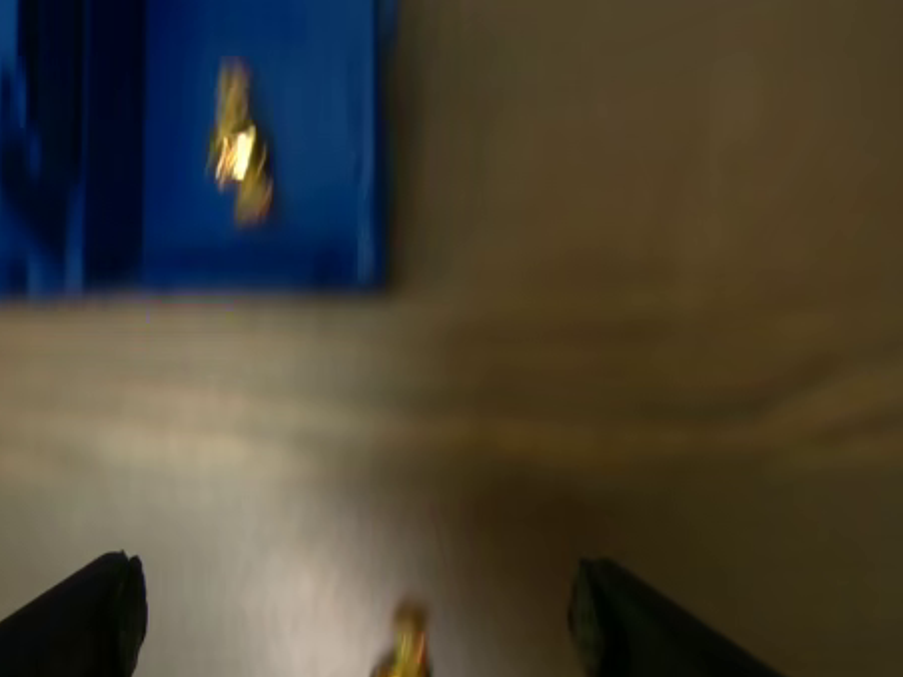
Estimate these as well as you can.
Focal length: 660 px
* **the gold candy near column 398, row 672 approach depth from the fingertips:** 2.7 inches
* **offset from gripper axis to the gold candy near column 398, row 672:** right 0.4 inches, then down 4.8 inches
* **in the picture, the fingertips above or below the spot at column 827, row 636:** above
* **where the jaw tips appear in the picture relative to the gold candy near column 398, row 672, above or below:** above
